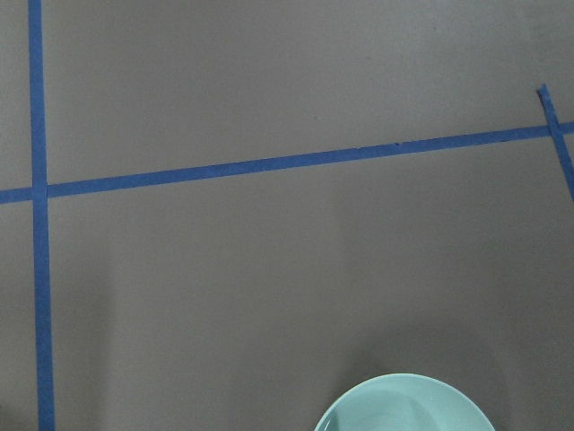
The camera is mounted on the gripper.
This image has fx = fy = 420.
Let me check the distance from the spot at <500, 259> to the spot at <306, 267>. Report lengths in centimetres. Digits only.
14.6
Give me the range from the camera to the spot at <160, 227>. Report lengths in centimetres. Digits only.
29.5
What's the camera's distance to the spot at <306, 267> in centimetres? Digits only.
29.7
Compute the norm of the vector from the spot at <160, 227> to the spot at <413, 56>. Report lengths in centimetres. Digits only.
24.4
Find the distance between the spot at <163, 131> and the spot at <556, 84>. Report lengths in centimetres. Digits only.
32.5
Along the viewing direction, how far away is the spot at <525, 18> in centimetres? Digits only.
36.3
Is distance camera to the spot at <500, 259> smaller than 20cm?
Nope.
